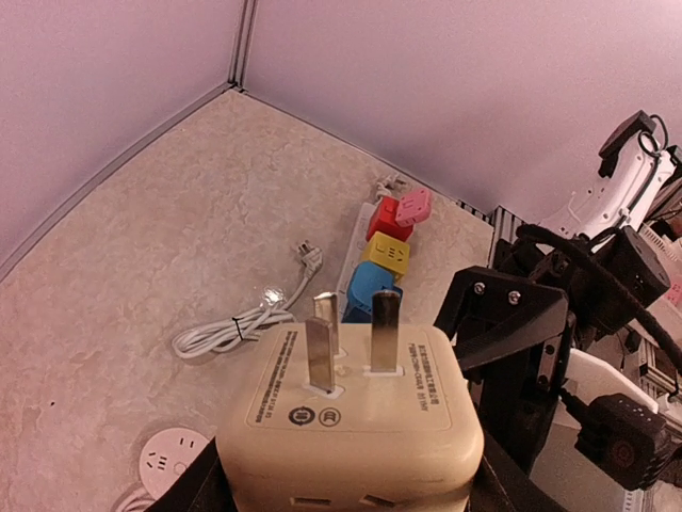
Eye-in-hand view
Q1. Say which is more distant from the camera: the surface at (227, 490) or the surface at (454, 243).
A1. The surface at (454, 243) is further.

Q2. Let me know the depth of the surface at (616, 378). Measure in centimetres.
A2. Estimated at 15.9 cm.

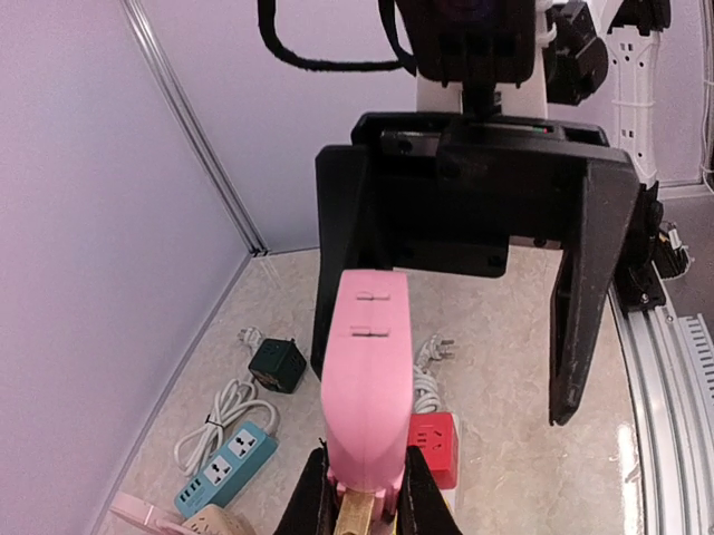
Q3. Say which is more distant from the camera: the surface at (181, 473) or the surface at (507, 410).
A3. The surface at (181, 473) is further.

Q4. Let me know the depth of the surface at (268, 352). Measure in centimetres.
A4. Estimated at 54.1 cm.

